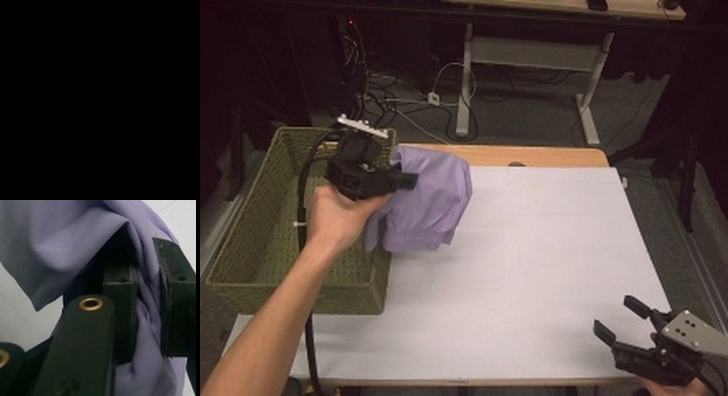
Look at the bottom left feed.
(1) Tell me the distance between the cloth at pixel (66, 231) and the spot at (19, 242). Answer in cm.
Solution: Around 1.8 cm.
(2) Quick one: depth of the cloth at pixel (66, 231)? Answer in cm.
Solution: Around 10.1 cm.
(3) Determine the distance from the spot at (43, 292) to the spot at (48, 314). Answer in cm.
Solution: Around 22.6 cm.
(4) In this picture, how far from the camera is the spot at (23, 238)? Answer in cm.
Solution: Around 10.2 cm.
